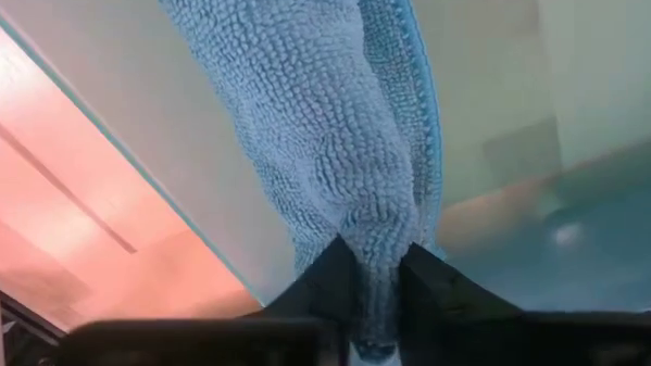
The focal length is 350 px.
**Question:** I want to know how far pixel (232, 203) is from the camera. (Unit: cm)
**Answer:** Pixel (232, 203) sits about 16.9 centimeters away.

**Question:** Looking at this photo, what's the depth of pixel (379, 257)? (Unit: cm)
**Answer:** 8.3 centimeters.

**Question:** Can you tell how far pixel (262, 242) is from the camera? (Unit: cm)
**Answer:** The camera is 18.2 centimeters from pixel (262, 242).

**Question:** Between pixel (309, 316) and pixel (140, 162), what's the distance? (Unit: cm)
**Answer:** Approximately 13.2 centimeters.

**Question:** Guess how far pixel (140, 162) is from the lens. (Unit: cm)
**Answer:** Estimated at 15.9 centimeters.

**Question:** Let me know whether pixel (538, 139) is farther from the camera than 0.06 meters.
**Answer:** yes

